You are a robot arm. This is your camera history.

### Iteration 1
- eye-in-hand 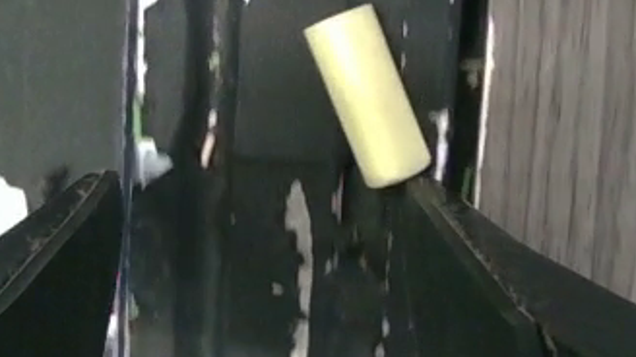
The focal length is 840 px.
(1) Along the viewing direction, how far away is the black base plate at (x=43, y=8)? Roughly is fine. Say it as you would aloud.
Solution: Sixteen centimetres
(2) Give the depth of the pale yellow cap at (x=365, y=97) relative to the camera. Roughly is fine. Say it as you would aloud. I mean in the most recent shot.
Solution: Fifteen centimetres

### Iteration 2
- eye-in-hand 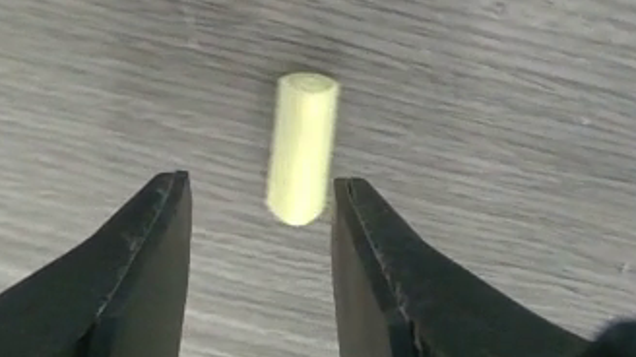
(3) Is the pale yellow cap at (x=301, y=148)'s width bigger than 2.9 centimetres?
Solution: No
